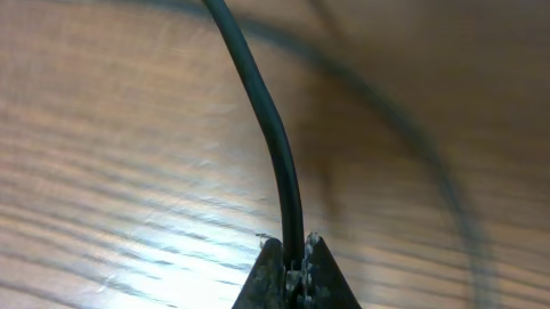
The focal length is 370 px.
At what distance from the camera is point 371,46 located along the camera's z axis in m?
0.128

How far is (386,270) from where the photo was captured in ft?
0.437

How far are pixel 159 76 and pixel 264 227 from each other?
0.219 feet

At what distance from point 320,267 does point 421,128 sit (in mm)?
74

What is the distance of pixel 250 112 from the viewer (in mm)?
133

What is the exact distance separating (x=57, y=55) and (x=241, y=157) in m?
0.078

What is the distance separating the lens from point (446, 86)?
12.7 centimetres

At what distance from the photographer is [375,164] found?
131 millimetres

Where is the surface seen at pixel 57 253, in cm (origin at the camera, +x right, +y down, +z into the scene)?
(-8.2, 3.7, 14.3)

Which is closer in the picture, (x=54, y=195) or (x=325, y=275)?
(x=325, y=275)

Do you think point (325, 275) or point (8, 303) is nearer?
point (325, 275)

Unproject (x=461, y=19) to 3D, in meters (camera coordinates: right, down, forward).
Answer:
(0.065, -0.047, 0.125)

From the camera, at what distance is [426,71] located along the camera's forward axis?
5.00 inches

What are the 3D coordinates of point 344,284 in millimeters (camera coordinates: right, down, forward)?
(13, 25, 72)

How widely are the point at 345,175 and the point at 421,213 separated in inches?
1.20

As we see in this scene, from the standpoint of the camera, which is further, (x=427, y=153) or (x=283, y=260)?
(x=427, y=153)

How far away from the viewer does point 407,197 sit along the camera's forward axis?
0.131 meters

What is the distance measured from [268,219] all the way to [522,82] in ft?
0.334

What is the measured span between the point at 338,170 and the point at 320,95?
0.091ft

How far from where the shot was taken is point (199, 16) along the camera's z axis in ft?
0.434

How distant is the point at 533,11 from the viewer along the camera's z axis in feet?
0.402
